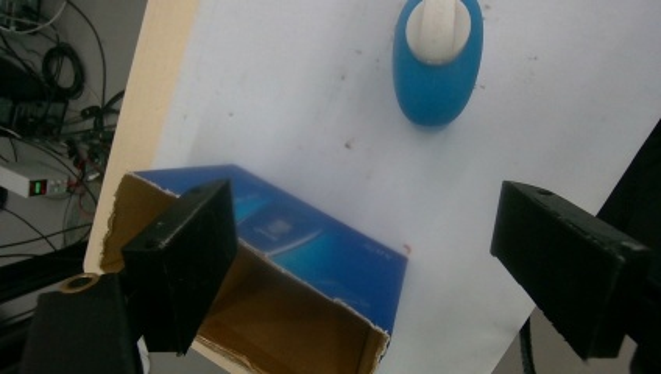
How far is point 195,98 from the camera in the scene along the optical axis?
1.430 feet

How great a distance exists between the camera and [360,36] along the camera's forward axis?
14.45 inches

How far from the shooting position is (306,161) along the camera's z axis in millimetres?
404

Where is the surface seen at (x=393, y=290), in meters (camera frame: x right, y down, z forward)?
(0.055, 0.090, 0.294)

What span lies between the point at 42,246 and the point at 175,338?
6.467 feet

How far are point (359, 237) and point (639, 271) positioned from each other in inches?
12.67

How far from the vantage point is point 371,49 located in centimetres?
36.6

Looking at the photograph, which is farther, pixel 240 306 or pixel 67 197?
pixel 67 197

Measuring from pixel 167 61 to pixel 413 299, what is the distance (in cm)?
43.4

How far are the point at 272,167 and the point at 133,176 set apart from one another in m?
0.167

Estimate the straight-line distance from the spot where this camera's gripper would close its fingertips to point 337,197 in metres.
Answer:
0.286

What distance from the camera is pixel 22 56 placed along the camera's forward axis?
1.432m

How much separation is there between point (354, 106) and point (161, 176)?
21.0cm

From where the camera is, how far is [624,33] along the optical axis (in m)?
0.303

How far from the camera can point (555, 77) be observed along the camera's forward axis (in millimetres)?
322

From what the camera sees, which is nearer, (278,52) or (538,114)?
(538,114)

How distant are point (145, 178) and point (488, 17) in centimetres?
35.2

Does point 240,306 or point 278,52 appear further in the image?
point 278,52

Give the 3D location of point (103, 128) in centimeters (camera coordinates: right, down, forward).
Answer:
(-91.4, -23.7, 135.2)

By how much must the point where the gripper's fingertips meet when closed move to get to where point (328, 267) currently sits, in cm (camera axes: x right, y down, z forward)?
(-1.2, 5.9, 16.7)

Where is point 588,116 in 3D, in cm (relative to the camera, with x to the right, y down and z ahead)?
(24.5, -6.8, 31.9)

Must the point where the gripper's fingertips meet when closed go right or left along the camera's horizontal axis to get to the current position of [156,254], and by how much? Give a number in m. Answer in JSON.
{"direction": "left", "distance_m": 0.043}

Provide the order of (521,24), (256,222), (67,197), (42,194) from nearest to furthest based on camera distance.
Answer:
(256,222), (521,24), (42,194), (67,197)

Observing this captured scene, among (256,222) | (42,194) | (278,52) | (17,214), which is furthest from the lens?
(17,214)

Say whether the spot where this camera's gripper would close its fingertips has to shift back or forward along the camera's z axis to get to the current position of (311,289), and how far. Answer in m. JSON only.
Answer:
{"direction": "forward", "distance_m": 0.131}

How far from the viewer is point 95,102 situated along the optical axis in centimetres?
137.1

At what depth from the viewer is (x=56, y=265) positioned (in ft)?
3.743
